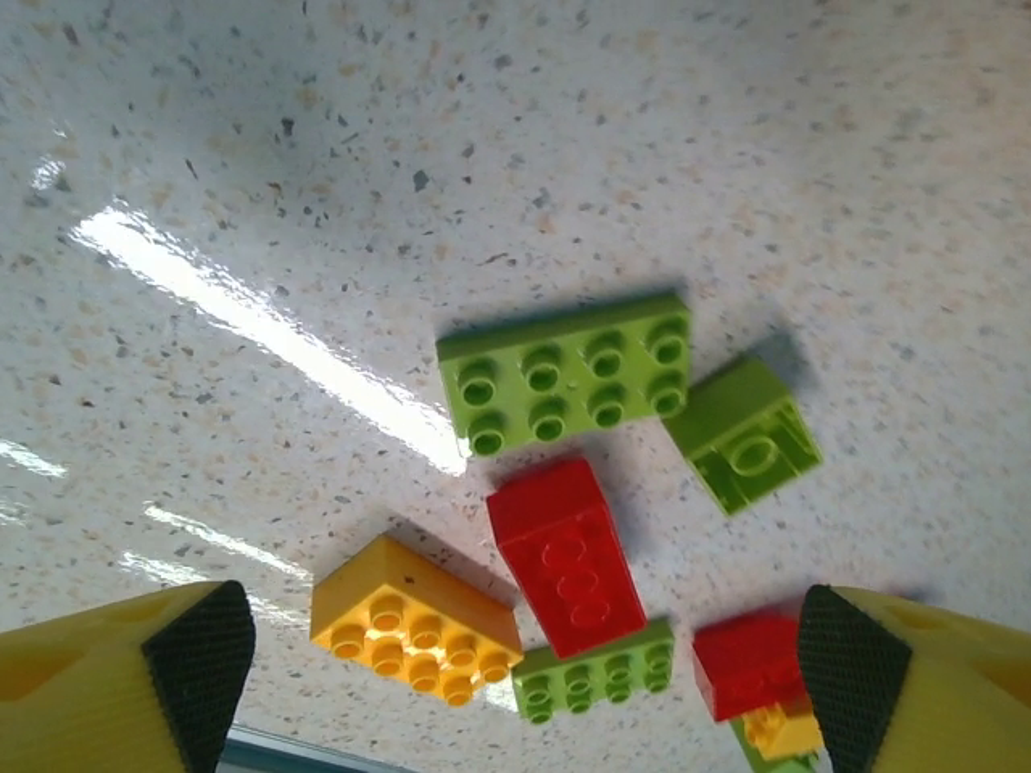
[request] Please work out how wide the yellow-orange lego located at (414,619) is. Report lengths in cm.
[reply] 3.6 cm
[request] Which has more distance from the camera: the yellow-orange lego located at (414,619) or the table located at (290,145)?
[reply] the yellow-orange lego
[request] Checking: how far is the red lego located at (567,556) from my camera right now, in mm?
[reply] 178 mm
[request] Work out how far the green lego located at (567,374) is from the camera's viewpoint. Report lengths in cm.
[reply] 15.7 cm
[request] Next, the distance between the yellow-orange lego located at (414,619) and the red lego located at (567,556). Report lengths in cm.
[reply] 4.9 cm
